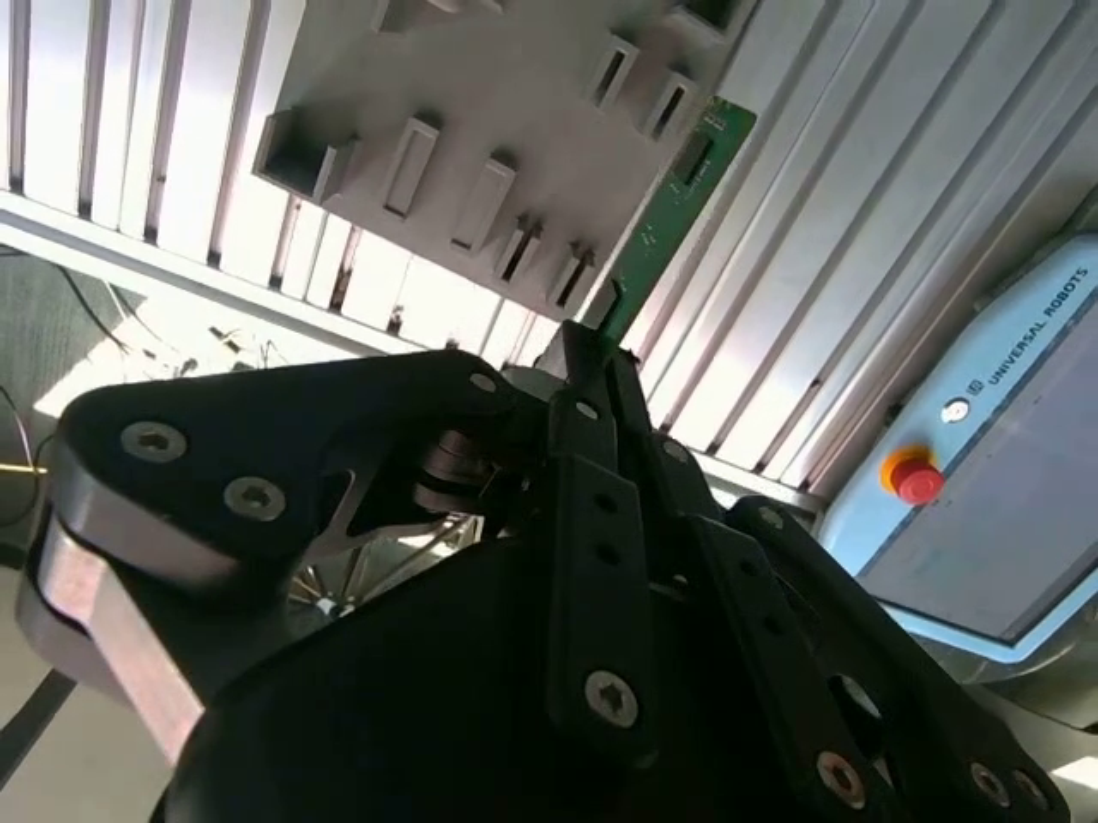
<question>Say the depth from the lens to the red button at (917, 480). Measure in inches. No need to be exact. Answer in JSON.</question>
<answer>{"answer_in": 17}</answer>
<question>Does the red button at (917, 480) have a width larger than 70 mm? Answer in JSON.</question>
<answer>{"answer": false}</answer>
